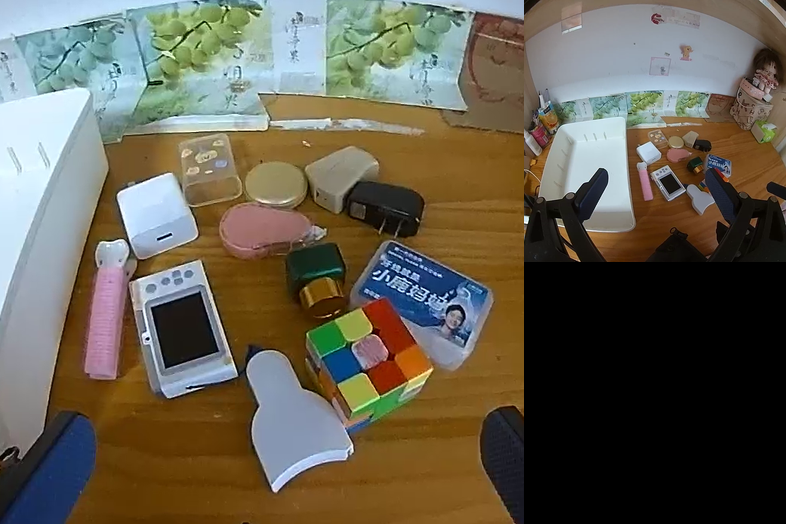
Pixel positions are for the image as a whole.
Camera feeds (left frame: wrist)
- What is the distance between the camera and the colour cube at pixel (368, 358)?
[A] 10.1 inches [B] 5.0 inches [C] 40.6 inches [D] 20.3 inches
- A
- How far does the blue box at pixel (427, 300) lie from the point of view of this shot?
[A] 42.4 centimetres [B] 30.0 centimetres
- B
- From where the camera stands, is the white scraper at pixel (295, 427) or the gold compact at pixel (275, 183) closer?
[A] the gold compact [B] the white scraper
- B
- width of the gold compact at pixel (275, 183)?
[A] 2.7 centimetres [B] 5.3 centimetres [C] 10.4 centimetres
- B
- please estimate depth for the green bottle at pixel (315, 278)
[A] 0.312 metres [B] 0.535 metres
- A
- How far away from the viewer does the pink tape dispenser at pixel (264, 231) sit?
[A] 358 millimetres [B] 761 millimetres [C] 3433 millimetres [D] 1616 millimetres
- A
